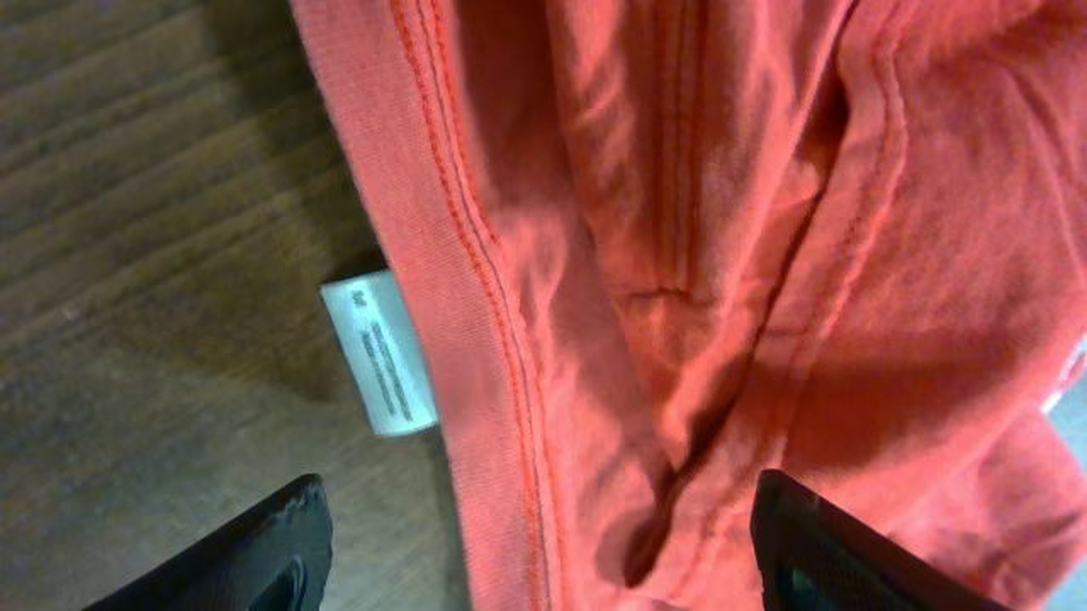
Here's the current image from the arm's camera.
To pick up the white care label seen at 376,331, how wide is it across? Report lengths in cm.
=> 1.5 cm
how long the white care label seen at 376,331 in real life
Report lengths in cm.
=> 3.4 cm
